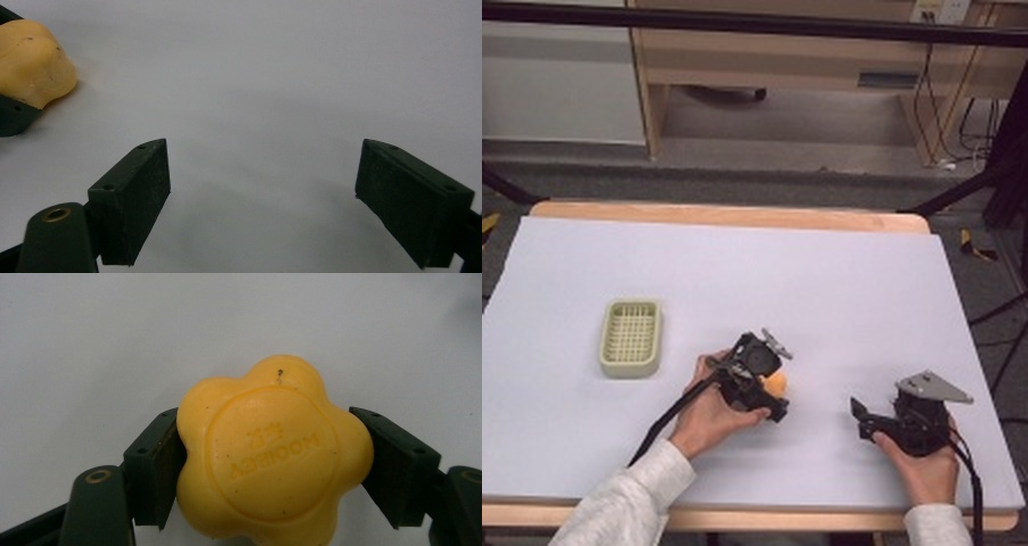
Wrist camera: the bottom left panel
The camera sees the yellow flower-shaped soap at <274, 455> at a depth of 7 centimeters.
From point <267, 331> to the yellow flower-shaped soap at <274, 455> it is 7 centimeters.
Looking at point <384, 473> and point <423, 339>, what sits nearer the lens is point <384, 473>.
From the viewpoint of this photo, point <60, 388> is 11 centimeters away.
